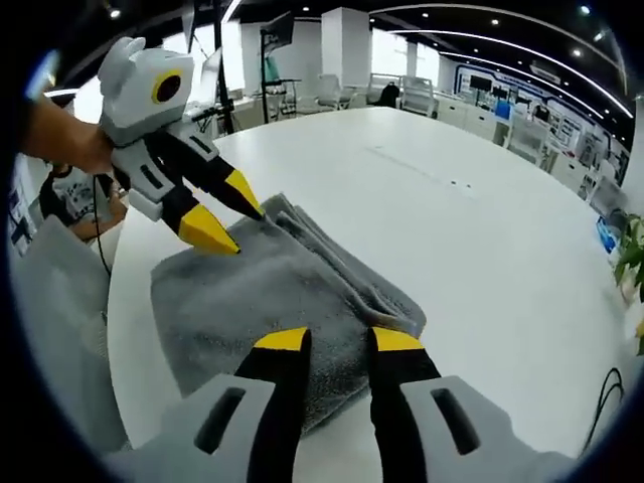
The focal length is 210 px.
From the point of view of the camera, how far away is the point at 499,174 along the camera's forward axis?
1.321ft

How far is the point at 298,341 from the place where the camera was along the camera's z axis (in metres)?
0.092

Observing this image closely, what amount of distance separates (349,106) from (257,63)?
240.4cm

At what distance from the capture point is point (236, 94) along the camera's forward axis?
235.4cm

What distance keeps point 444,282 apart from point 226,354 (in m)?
0.207

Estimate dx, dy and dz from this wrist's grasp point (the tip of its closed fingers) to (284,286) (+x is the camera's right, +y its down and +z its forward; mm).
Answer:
(-48, -17, 26)

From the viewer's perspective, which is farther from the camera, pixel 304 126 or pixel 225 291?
pixel 304 126

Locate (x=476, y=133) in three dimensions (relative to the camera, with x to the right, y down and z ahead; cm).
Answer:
(178.1, -126.6, 196.0)

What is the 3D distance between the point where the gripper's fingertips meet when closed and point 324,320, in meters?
0.018

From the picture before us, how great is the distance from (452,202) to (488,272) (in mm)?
143

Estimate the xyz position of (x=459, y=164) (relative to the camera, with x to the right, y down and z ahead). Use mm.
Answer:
(305, -171, 426)

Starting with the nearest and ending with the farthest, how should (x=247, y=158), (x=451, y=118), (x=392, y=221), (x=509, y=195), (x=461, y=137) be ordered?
(x=392, y=221), (x=509, y=195), (x=247, y=158), (x=461, y=137), (x=451, y=118)

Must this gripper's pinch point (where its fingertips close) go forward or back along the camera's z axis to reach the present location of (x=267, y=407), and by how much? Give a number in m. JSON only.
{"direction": "back", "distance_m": 0.082}

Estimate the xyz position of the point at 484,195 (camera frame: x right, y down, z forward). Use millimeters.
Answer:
(287, -75, 322)

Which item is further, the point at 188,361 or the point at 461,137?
the point at 461,137

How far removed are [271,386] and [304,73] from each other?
5614 mm

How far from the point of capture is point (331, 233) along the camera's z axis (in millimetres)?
254

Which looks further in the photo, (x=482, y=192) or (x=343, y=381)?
(x=482, y=192)

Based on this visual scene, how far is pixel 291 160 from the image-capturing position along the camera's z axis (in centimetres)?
43.0

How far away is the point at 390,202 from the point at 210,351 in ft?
0.935

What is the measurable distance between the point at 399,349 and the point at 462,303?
135 mm

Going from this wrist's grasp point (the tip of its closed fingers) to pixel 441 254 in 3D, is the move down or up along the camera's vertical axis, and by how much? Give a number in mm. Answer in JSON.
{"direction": "up", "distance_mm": 33}

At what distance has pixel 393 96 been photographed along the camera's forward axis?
241.1 cm

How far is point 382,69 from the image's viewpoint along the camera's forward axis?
431.2 cm

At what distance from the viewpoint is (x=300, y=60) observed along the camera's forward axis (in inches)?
146.83

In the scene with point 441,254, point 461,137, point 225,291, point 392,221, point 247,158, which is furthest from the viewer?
point 461,137

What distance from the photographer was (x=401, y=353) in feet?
0.262
